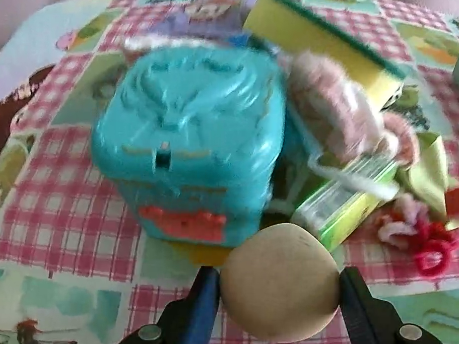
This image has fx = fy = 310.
[request] If you kept only the pixel columns with index above width / 2, would the part of the light green cloth at (423, 171) still be visible?
(A) no
(B) yes
[reply] B
[request] If x were measured rightward from the left edge, which of the yellow-green scrub sponge at (318, 35) and the image centre would have the higher x, the object or the centre?
(A) the centre
(B) the object
[reply] B
[request] Cropping in from just one edge, from which edge, top or bottom, would the yellow-green scrub sponge at (318, 35) survive longer than the green packet at (345, 201)?
(A) top
(B) bottom
[reply] B
[request] Which way should the green packet at (345, 201) slide to reach the farther side edge of the photo, left or right?
(A) left
(B) right
[reply] A
